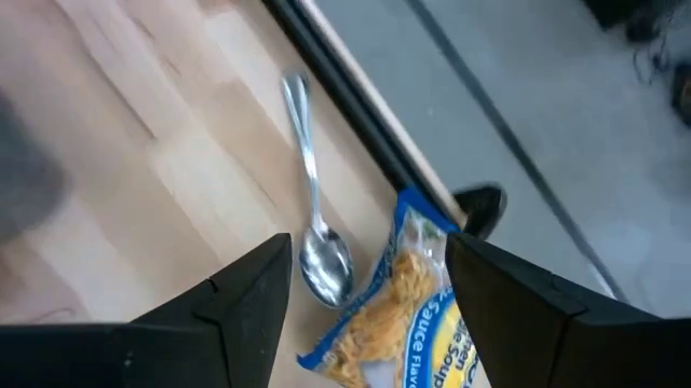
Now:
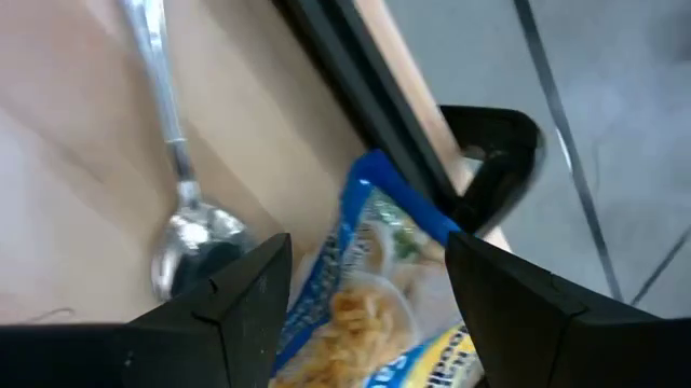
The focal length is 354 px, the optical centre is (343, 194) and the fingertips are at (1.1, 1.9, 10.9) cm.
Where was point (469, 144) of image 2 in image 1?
[467, 209]
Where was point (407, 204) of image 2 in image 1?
[428, 214]
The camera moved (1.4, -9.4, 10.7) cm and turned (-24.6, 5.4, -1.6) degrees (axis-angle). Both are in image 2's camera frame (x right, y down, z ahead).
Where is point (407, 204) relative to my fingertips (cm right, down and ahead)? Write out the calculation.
In image 1: (428, 214)
Lens distortion: small
Without the rotation = (428, 214) rotated by (24.6, -5.4, 1.6) degrees = (399, 59)
Shift in y = 59 − 204 = -145 px
Pixels from centre = 59 − 194 = -135 px
Depth = (focal length × move down − pixels from centre × move ahead) ÷ shift = (354 × (-9.4) − (-135) × 10.7) ÷ (-145) = (-3327.6 − (-1444.5)) ÷ (-145) = -1883.1 ÷ (-145) = 13.0 cm
Right of the camera = (x − centre x) × depth ÷ focal length = (407 − 343) × 13.0 ÷ 354 = 2.4 cm
Down from the camera = (y − centre y) × depth ÷ focal length = (204 − 194) × 13.0 ÷ 354 = 0.4 cm
From the fingertips = (right, down, depth) − fingertips = (2.4, 0.4, 13.0) − (1.1, 1.9, 10.9) = (1.3, -1.5, 2.1) cm
Would closing now pinch that exact spot? no
